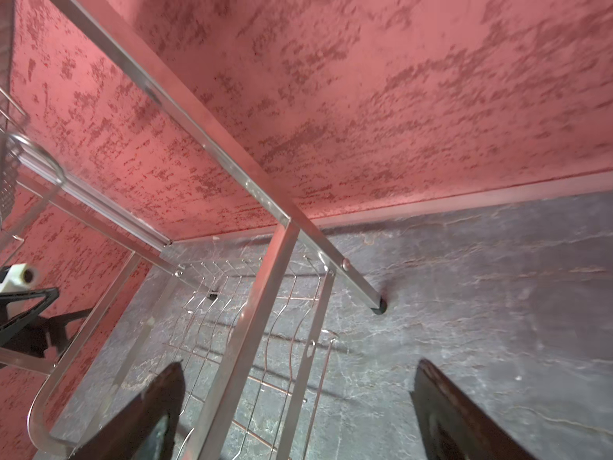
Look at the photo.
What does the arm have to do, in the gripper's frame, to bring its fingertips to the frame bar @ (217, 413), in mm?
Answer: Left by 38 mm; down by 42 mm; forward by 14 mm.
